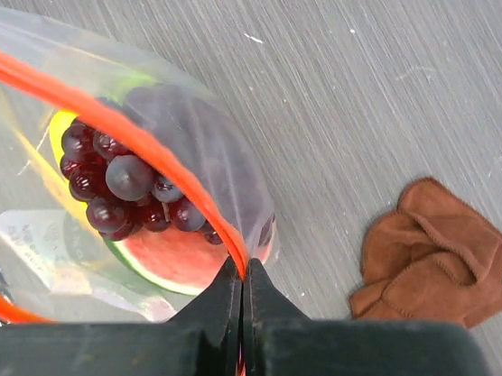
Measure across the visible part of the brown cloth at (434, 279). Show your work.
True size ≈ 17.4 cm
Opposite edges: (370, 230), (486, 318)
Apparent size = √((486 - 370)² + (318 - 230)²) = 146 px
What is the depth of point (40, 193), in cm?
39.2
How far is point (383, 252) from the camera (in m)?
0.41
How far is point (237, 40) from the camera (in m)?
0.42
